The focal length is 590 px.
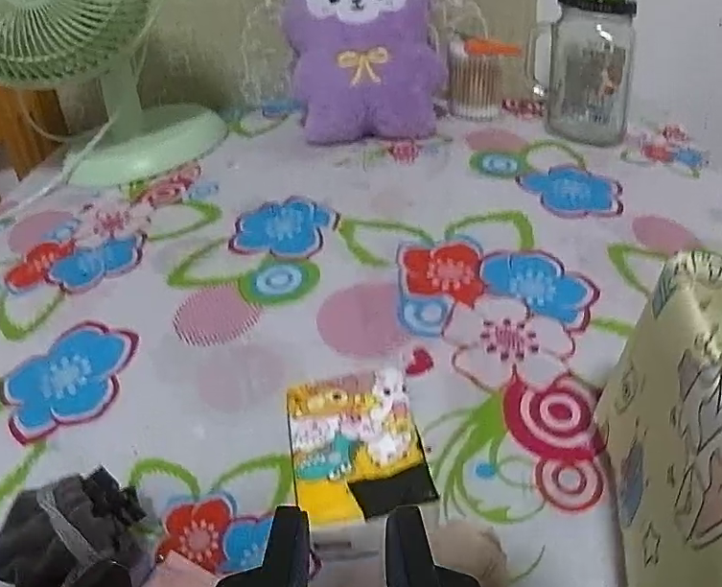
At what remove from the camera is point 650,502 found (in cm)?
16.8

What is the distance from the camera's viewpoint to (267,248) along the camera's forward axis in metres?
0.394

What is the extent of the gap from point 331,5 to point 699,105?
1.492ft

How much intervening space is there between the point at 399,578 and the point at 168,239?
1.207 feet

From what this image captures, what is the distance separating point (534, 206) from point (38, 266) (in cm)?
37.6

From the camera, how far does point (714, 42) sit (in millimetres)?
571

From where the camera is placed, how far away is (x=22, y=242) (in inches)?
17.49

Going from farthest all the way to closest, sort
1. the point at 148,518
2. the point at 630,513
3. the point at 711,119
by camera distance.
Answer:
the point at 711,119 > the point at 148,518 > the point at 630,513

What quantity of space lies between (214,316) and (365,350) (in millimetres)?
95

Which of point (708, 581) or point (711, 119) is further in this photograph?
point (711, 119)

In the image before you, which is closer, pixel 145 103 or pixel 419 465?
pixel 419 465

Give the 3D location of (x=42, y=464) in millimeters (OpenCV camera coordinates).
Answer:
(-157, 80, 252)

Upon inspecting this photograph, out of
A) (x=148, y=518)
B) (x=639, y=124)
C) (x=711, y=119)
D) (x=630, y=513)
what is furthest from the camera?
(x=711, y=119)

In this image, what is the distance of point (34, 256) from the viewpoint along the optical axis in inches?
16.67

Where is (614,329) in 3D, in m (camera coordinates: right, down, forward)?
(0.140, 0.017, 0.306)

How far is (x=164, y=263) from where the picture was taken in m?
0.391

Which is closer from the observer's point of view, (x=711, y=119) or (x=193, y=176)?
(x=193, y=176)

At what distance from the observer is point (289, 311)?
33.6 cm

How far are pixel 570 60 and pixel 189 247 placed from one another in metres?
0.365

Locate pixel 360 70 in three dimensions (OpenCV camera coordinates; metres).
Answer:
(0.000, -0.200, 0.503)

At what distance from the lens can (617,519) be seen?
213mm

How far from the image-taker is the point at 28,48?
1.300 ft

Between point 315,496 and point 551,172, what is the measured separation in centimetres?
36.4
